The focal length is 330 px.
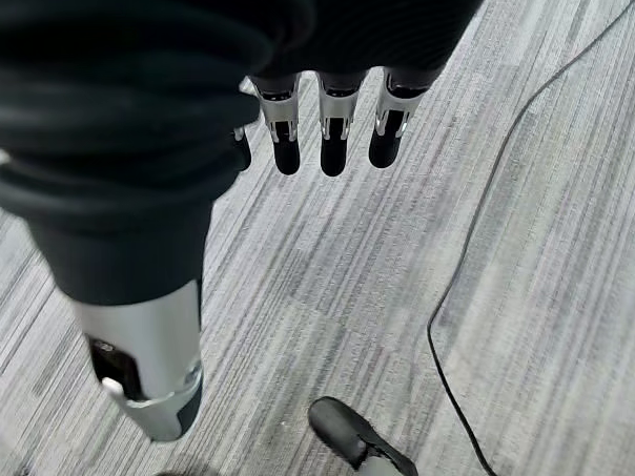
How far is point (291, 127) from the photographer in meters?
0.17

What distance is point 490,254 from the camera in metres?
0.65

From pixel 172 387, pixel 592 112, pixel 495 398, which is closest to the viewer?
pixel 172 387

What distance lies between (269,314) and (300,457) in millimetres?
263

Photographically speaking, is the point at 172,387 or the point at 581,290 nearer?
the point at 172,387

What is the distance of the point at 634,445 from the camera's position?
1.794 ft

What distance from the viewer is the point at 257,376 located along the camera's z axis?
0.64m

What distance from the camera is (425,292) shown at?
2.119ft

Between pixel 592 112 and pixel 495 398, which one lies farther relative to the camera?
pixel 592 112

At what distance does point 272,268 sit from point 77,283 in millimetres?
649

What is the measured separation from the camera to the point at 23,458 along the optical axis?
69.8 centimetres

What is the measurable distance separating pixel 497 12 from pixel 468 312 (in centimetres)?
70.6

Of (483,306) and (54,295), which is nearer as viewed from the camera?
(483,306)

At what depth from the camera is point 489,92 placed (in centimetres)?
75.8

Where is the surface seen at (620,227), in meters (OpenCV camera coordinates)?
(0.562, -0.019, 0.648)

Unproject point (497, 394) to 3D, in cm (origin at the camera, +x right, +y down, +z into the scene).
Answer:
(31.2, 27.3, 59.1)

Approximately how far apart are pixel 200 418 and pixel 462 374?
1.657 feet

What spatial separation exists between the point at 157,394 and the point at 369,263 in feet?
2.01

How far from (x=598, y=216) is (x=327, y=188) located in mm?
519

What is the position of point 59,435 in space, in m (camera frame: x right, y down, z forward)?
(-0.570, 0.437, 0.695)

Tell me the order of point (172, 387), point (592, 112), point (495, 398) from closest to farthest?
point (172, 387) < point (495, 398) < point (592, 112)

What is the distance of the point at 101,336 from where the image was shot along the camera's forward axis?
65 millimetres

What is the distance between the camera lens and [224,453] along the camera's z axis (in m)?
0.62
